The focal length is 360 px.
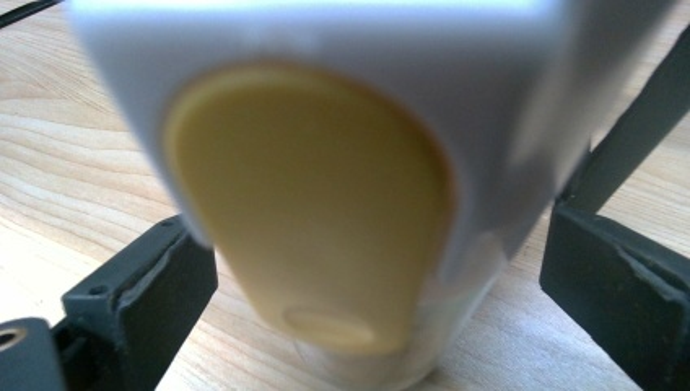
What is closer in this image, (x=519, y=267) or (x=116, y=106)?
(x=519, y=267)

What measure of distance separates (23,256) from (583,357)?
0.24 meters

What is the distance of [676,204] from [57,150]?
0.33 metres

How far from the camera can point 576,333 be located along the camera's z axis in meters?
0.13

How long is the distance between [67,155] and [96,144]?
16 millimetres

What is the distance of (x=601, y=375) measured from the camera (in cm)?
12.4

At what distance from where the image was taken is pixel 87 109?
0.23 metres

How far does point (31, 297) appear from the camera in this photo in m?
0.15

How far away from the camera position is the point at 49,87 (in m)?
0.25

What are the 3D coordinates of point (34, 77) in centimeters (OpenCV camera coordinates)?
(-22.6, -8.6, 25.7)

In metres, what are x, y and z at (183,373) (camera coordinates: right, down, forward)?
(-0.059, 0.065, 0.129)

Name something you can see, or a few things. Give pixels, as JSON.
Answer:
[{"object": "jar", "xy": [326, 188]}]

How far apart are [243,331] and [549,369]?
0.11m

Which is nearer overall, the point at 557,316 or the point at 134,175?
the point at 557,316

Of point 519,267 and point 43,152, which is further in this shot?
point 43,152

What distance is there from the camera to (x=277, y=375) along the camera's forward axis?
0.414 feet

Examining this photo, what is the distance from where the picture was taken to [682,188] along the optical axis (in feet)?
0.58

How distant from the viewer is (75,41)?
0.954ft
